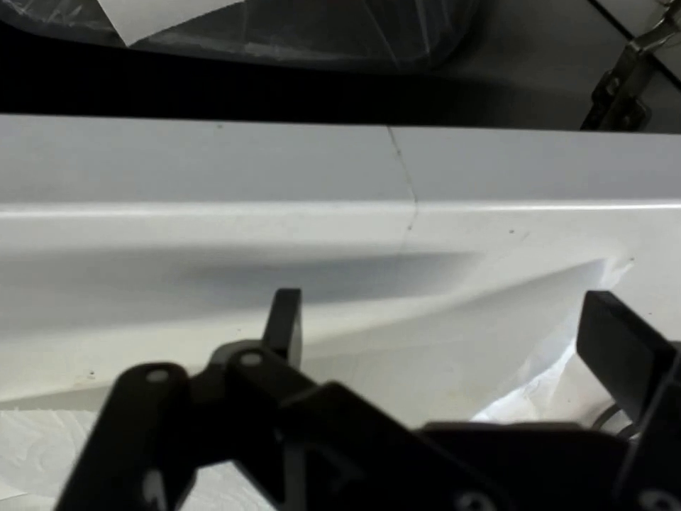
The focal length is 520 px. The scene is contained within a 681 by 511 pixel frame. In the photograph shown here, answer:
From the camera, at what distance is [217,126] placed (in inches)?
6.26

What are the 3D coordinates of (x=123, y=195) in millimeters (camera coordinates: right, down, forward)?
(-56, -16, 135)

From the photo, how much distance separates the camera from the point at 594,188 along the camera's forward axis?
0.575 ft

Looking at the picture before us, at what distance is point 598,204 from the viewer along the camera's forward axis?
0.564 ft

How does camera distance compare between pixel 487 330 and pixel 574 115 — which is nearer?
pixel 487 330

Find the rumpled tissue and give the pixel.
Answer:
(535, 386)

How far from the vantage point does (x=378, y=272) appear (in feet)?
0.57

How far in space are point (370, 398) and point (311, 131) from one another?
0.462 ft

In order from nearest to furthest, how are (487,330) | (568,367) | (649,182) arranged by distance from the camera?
1. (649,182)
2. (487,330)
3. (568,367)

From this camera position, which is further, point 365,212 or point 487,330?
point 487,330

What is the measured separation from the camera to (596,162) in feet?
0.61

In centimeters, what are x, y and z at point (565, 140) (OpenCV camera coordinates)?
(8.2, -4.2, 19.0)

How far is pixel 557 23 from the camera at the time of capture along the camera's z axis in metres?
0.41

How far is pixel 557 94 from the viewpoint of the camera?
16.60 inches

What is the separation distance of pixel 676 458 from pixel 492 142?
124mm

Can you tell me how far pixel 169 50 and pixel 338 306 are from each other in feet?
1.06

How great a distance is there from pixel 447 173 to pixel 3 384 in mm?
168

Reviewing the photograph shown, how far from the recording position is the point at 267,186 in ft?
0.48
